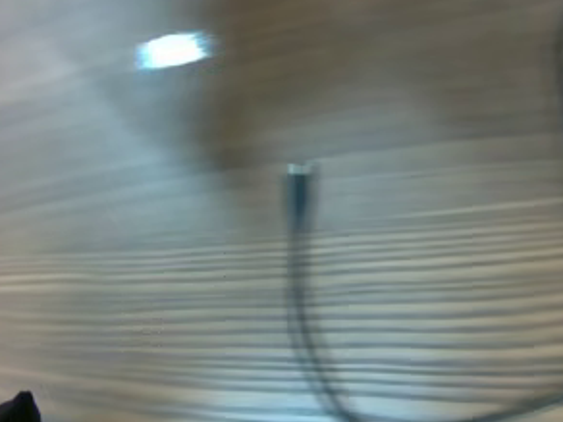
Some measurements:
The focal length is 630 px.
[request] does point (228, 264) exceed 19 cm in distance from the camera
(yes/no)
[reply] yes
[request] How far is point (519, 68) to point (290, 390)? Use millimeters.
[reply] approx 232 mm
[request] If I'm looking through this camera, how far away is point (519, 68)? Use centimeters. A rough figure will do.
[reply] Looks like 30 cm.
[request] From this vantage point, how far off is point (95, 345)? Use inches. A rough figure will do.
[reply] I'd estimate 19 in.
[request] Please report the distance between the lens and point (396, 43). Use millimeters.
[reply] Somewhere near 337 mm.
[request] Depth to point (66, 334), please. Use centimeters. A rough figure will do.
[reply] Approximately 49 cm.
